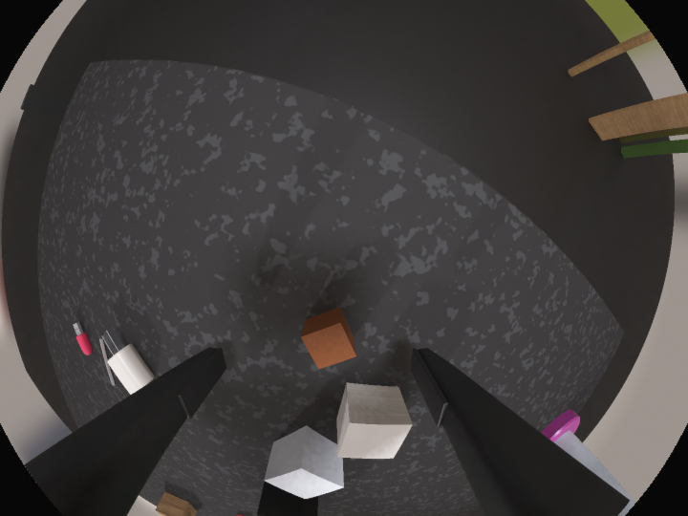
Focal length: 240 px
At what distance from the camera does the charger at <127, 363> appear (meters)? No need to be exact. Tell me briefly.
The depth of the charger at <127, 363> is 0.11 m.
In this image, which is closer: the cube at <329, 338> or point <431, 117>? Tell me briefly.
Between the cube at <329, 338> and point <431, 117>, the lens is nearest to the cube at <329, 338>.
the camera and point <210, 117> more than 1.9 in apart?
Yes
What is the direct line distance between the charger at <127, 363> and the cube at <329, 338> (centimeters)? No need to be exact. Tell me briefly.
As the crow flies, the charger at <127, 363> to the cube at <329, 338> is 15 cm.
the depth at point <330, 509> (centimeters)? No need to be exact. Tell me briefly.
In this image, the depth of point <330, 509> is roughly 16 cm.
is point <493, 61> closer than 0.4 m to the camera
No
